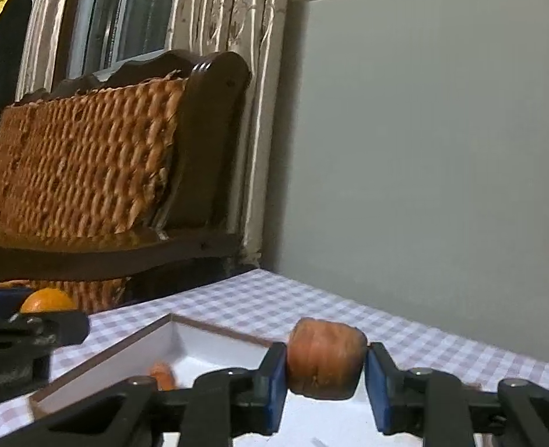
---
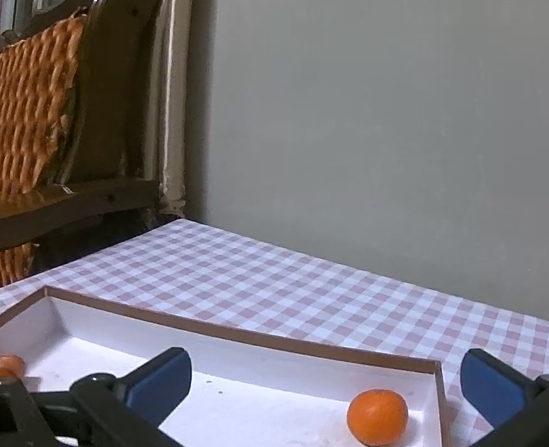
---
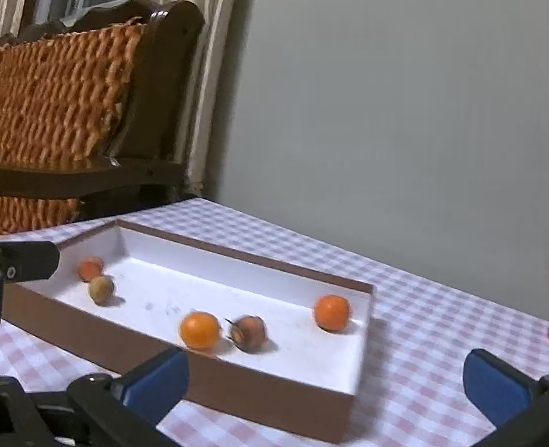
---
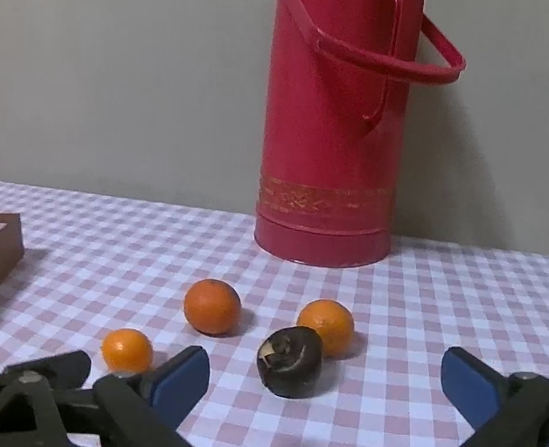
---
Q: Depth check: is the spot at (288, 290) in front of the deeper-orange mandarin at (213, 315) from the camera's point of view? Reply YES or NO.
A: NO
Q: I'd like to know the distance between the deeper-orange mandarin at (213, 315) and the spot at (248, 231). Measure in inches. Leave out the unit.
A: 8.6
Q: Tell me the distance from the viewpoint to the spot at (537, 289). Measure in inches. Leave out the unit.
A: 15.5
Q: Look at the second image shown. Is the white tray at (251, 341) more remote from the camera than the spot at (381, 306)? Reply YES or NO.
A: NO
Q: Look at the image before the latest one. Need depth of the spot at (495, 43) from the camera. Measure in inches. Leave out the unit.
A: 22.3
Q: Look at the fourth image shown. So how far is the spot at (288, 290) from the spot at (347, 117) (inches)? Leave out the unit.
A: 6.4
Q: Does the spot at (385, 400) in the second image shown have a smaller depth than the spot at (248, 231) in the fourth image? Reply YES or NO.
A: YES
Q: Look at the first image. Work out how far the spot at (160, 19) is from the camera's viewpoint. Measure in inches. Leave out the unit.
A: 55.8
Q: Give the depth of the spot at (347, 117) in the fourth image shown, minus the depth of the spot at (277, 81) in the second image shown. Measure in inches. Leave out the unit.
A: -8.9
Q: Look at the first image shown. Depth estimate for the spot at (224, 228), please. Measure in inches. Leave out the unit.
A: 33.0
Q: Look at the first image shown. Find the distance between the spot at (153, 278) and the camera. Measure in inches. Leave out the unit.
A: 27.5
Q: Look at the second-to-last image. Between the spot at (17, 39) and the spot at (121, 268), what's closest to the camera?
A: spot at (121, 268)
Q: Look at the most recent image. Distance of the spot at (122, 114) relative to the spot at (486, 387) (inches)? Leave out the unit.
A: 24.5
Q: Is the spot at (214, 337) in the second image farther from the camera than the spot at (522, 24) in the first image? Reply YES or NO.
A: NO
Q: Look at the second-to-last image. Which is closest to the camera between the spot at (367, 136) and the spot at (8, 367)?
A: spot at (8, 367)
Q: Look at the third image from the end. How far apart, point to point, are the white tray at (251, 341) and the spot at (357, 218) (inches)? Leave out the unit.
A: 12.3
